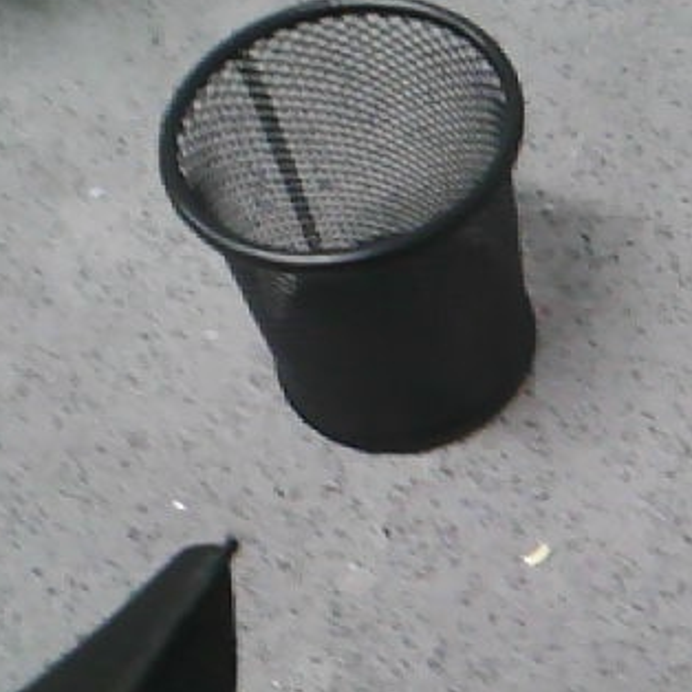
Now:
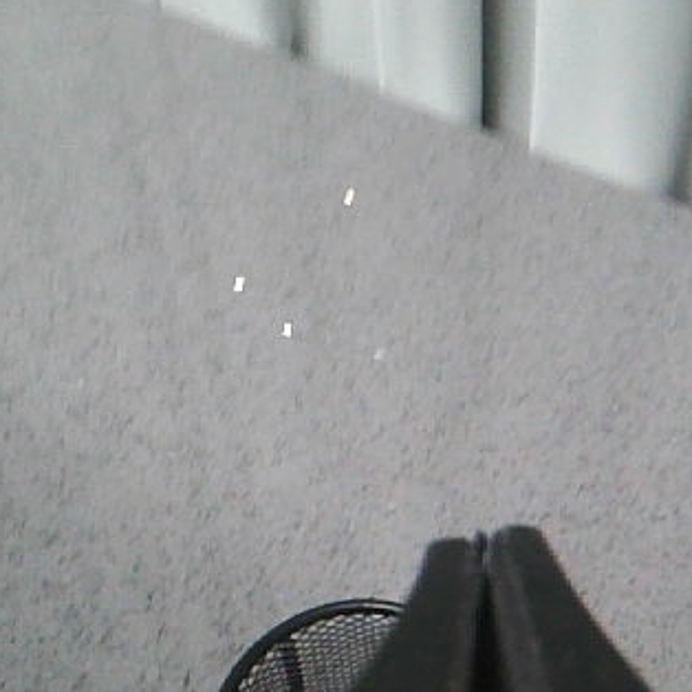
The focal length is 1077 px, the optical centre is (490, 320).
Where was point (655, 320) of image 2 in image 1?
out of view
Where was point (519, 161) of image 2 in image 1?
out of view
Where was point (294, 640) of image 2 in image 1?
[256, 56]
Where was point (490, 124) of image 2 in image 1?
out of view
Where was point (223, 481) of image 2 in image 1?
[188, 31]
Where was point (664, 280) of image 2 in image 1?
out of view
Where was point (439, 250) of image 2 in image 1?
out of view
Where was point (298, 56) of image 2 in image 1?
out of view
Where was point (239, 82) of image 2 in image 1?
out of view
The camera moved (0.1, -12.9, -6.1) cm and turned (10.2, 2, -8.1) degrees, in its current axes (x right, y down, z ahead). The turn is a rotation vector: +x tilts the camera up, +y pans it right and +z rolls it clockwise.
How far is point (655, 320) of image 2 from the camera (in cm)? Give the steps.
Match in image 1: out of view, so can't triangulate
Depth ≈ 58.3 cm
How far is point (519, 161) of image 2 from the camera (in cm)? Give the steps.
Match in image 1: out of view, so can't triangulate
Depth ≈ 67.7 cm
